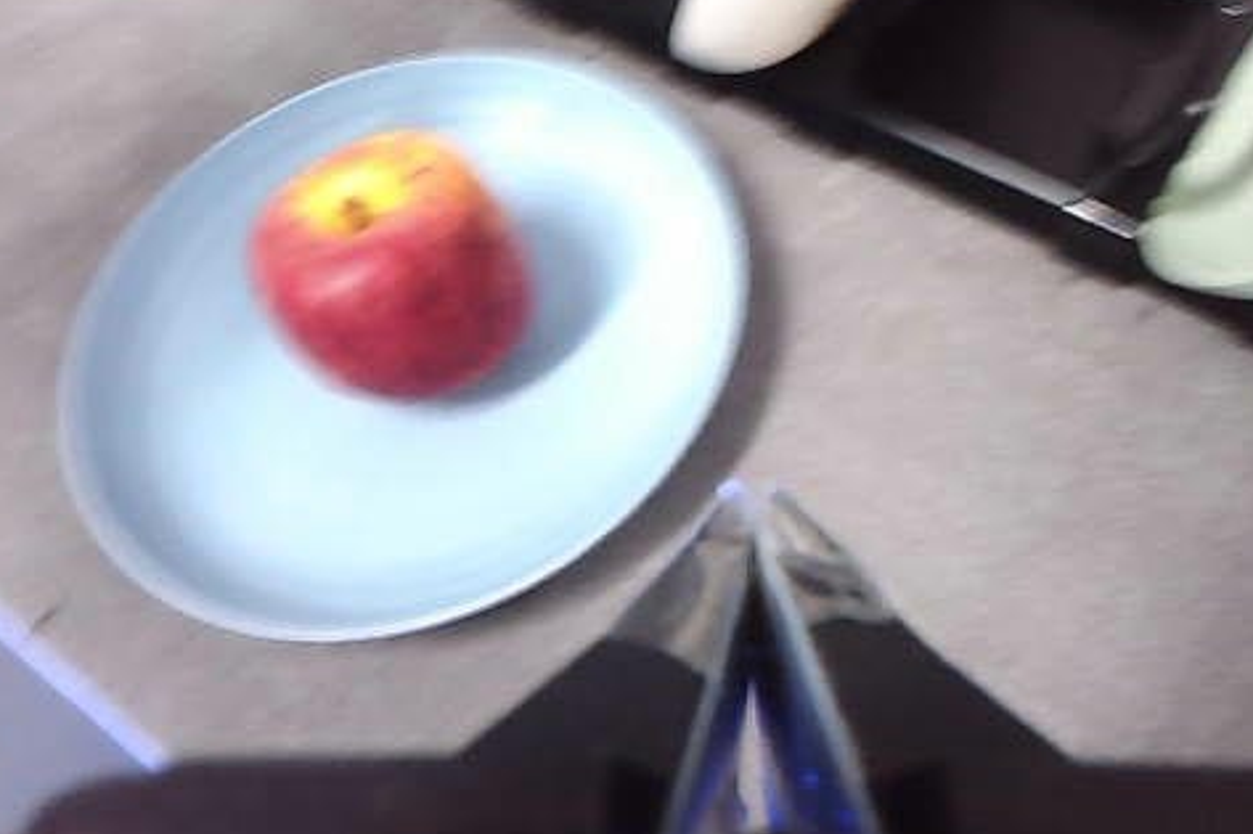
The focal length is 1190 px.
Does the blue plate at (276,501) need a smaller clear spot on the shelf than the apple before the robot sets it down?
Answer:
No.
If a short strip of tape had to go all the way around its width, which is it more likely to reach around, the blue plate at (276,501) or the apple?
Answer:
The apple.
